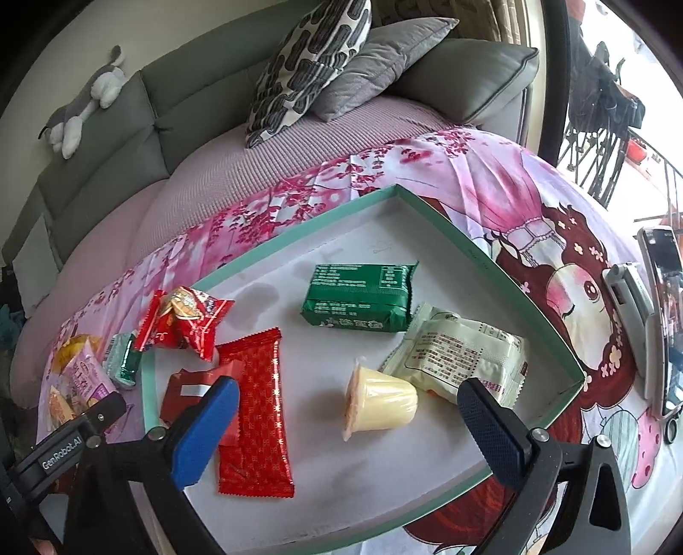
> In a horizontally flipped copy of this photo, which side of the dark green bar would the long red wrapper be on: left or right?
right
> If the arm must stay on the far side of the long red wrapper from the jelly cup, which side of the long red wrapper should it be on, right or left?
left
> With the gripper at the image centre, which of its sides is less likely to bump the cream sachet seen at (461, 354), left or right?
left
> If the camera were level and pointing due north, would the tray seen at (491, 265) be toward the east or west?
east
